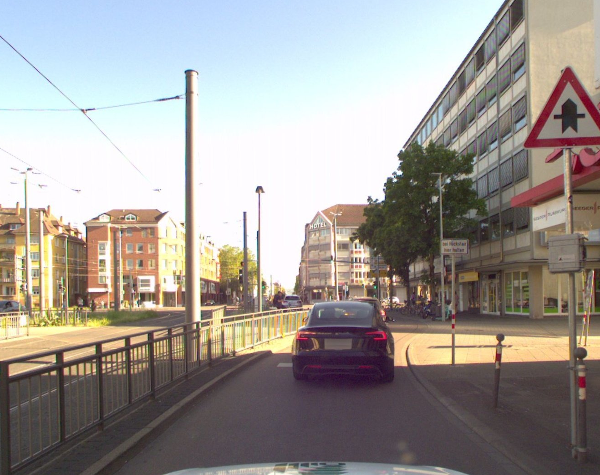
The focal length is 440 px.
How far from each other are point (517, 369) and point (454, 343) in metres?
5.09

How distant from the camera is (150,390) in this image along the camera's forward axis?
19.4 feet

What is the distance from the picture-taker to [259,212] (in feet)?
43.6

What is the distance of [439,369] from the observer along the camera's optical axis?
865 cm

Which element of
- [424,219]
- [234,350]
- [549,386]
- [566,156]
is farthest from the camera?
[424,219]

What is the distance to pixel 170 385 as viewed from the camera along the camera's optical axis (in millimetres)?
6647

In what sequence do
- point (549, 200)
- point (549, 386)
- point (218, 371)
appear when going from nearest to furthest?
point (549, 386) → point (218, 371) → point (549, 200)

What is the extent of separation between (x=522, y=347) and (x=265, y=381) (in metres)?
7.97

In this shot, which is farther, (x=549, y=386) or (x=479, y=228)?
(x=479, y=228)

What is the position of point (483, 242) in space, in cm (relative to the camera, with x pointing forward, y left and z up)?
(3232, -1336, -44)

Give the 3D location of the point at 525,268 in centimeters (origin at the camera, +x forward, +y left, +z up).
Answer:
(2618, -1345, -190)

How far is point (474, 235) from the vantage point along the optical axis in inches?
1362

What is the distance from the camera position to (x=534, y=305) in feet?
81.4

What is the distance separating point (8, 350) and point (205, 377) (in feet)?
27.0

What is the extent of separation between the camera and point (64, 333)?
1844 cm

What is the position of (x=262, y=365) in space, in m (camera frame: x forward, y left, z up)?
(9.55, 0.84, -2.82)

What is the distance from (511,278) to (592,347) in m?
18.1

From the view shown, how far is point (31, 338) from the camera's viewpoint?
15794mm

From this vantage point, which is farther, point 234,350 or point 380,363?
point 234,350

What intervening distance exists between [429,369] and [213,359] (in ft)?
14.7

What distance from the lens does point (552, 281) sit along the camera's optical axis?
93.8 feet

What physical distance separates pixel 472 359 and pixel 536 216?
335 cm

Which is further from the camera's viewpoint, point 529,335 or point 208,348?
point 529,335
